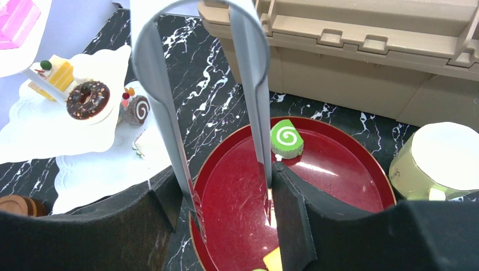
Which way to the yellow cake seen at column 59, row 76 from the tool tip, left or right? I'm going with left.
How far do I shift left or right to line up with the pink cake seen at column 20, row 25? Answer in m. I'd say 0.234 metres left.
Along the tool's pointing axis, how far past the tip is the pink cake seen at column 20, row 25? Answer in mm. Around 191 millimetres to go.
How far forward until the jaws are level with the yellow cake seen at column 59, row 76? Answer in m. 0.258 metres along the approach axis.
